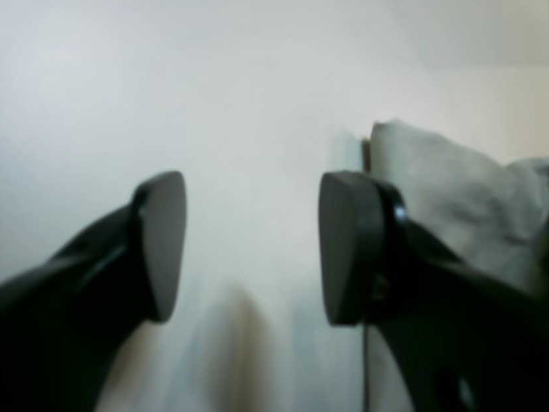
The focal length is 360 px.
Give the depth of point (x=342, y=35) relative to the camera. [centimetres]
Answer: Somewhere near 23.2 cm.
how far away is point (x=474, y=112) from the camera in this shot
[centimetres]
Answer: 31.6 cm, roughly.
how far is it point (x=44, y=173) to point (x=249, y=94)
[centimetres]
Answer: Estimated: 10.2 cm.
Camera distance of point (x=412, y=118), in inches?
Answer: About 10.4 in.
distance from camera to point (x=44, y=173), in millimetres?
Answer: Its depth is about 129 mm.
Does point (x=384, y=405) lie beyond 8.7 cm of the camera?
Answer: Yes
